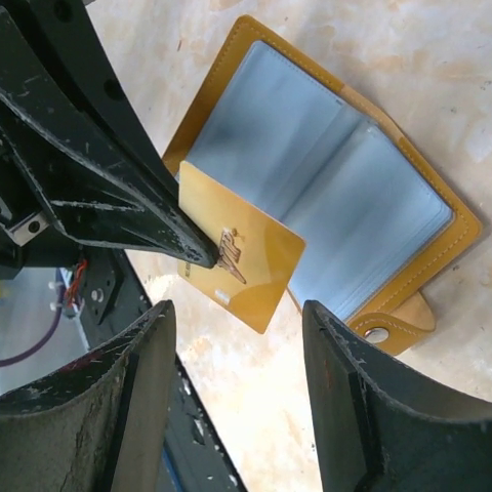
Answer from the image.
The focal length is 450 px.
[request] If a robot sorting these two by position mixed up its rule and ordered them right-to-left instead of left-to-right, which comes first, the single gold credit card seen at (242, 256) or the mustard-orange wallet seen at (350, 174)?
[reply] The mustard-orange wallet
[request] Which of the single gold credit card seen at (242, 256) or the mustard-orange wallet seen at (350, 174) survives longer if the picture is cropped upward from its bottom?
[reply] The mustard-orange wallet
[request] If the gripper shifted slightly right, as seen from its camera, would its distance to the mustard-orange wallet seen at (350, 174) become larger or smaller?
[reply] Smaller
[request] If a printer prints this photo starting from its bottom edge, which of the single gold credit card seen at (242, 256) or the mustard-orange wallet seen at (350, 174) gets printed first?
[reply] The single gold credit card
